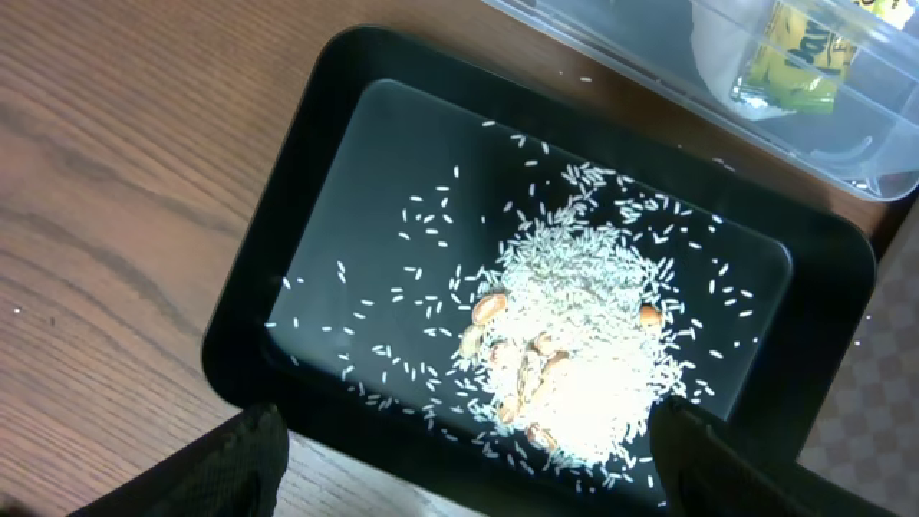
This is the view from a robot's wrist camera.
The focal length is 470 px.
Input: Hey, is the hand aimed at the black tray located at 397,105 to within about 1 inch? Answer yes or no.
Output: No.
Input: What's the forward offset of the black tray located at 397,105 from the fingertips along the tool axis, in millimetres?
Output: About 189 millimetres, forward only.
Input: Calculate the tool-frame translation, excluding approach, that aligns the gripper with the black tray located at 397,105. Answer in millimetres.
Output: Shift 35 millimetres to the left and 37 millimetres up.
